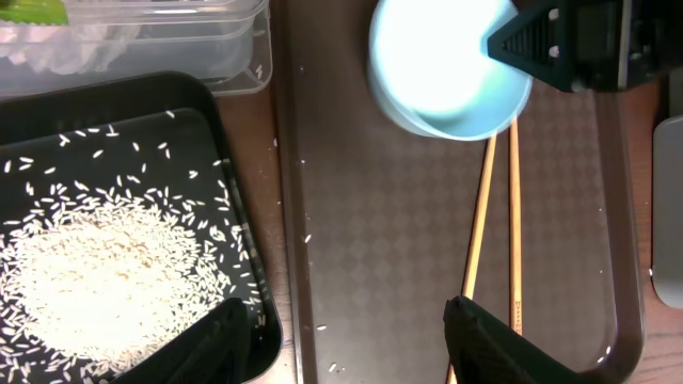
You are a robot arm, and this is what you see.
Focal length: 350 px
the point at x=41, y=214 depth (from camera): 213 millimeters
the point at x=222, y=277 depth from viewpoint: 236 millimeters
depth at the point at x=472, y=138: 245 millimeters
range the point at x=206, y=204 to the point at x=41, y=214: 98 millimeters
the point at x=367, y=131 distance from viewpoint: 264 millimeters
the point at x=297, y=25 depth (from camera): 256 millimeters
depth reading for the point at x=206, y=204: 236 millimeters
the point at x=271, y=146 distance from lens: 249 millimeters
